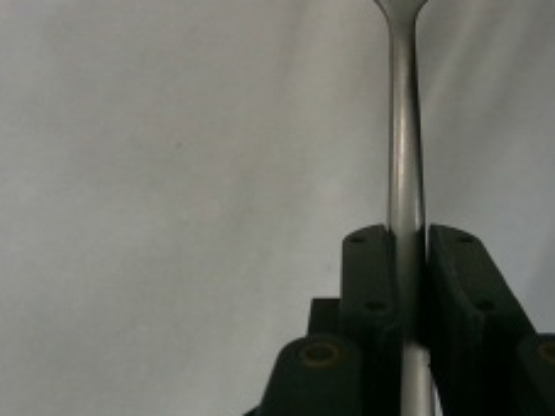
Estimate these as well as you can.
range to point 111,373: 16 centimeters
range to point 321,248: 16 centimeters
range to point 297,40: 16 centimeters
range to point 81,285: 16 centimeters
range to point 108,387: 16 centimeters
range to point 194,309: 16 centimeters
